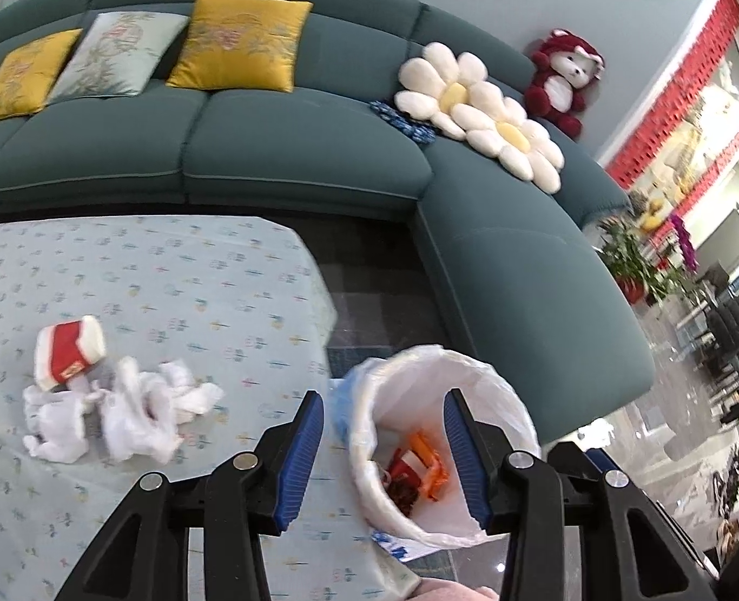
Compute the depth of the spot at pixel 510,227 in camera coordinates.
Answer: 82.5 cm
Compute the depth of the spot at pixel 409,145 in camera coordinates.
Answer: 95.7 cm
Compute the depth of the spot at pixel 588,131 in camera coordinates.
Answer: 133.0 cm
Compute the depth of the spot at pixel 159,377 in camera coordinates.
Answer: 28.7 cm
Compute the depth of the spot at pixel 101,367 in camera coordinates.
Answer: 27.6 cm
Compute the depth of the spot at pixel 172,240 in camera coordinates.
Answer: 41.1 cm
